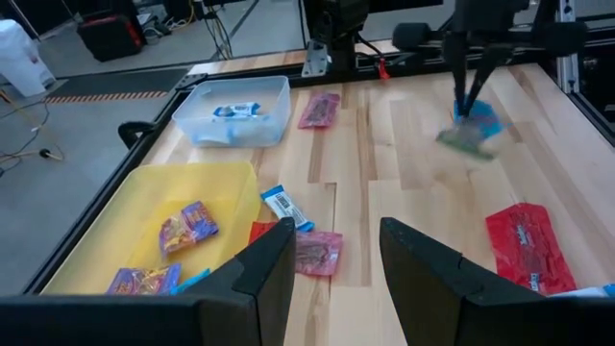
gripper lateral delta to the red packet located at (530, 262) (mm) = 209 to the right
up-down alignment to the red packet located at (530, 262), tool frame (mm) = 131 down
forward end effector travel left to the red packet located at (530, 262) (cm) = 16.4
